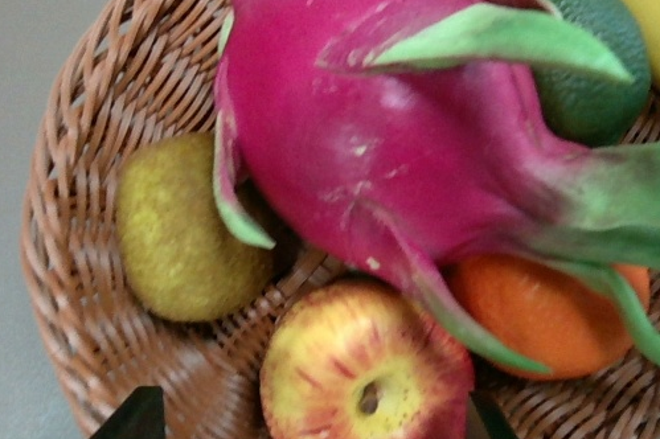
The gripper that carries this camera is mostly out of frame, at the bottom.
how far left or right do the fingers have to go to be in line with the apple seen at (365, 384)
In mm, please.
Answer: right: 16mm
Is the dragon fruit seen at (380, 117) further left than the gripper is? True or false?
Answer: false
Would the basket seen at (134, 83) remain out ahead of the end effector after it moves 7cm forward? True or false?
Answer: false
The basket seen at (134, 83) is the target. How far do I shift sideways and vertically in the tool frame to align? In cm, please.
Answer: left: 7cm / up: 11cm
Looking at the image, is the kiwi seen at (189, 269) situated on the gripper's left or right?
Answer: left
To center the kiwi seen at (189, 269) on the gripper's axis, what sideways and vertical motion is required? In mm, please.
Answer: left: 42mm / up: 48mm
